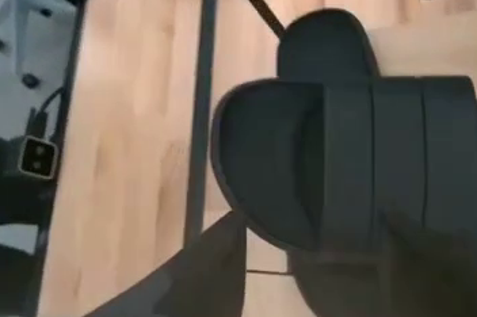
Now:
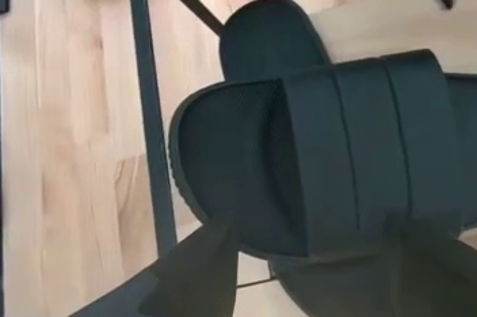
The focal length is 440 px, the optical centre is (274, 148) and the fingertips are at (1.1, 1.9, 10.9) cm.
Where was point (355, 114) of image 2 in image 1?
[384, 125]
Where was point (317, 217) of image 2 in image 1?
[332, 216]
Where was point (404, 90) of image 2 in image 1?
[435, 110]
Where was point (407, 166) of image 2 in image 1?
[426, 182]
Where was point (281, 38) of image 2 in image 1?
[335, 48]
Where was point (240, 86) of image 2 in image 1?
[283, 84]
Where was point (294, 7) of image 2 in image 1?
[353, 21]
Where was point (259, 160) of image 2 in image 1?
[289, 156]
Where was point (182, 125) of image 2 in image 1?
[225, 114]
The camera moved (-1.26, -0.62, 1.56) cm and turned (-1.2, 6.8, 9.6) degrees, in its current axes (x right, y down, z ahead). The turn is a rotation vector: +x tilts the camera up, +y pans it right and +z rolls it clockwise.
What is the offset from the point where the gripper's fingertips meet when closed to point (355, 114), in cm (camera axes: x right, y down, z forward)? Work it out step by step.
Same point in image 1: (384, 125)
Lens distortion: small
With the camera's turn undone = (384, 125) rotated by (1.2, -6.8, -9.6) degrees = (324, 103)
Parallax in x = 324 - 355 = -31 px
Pixels from centre = 324 - 274 = 50 px
Depth = (focal length * move right - pixels from centre * move ahead) / parallax = (440 * (-1.26) - 50 * 1.56) / (-31) = (-554.4 - 78) / (-31) = -632.4 / (-31) = 20.4 cm
Right of the camera = (x - centre x) * depth / focal length = (355 - 274) * 20.4 / 440 = 3.8 cm
Down from the camera = (y - centre y) * depth / focal length = (114 - 148) * 20.4 / 440 = -1.6 cm
From the fingertips = (right, down, depth) - fingertips = (3.8, -1.6, 20.4) - (1.1, 1.9, 10.9) = (2.7, -3.5, 9.5) cm
Would the fingertips close on that exact spot? no
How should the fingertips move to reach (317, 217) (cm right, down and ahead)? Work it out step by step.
Same point in image 1: (332, 216)
Lens distortion: small
With the camera's turn undone = (332, 216) rotated by (1.2, -6.8, -9.6) degrees = (289, 200)
Parallax in x = 289 - 317 = -28 px
Pixels from centre = 289 - 274 = 15 px
Depth = (focal length * move right - pixels from centre * move ahead) / parallax = (440 * (-1.26) - 15 * 1.56) / (-28) = (-554.4 - 23.4) / (-28) = -577.8 / (-28) = 20.6 cm
Right of the camera = (x - centre x) * depth / focal length = (317 - 274) * 20.6 / 440 = 2.0 cm
Down from the camera = (y - centre y) * depth / focal length = (217 - 148) * 20.6 / 440 = 3.2 cm
From the fingertips = (right, down, depth) - fingertips = (2.0, 3.2, 20.6) - (1.1, 1.9, 10.9) = (0.9, 1.3, 9.7) cm
Would the fingertips close on that exact spot? no
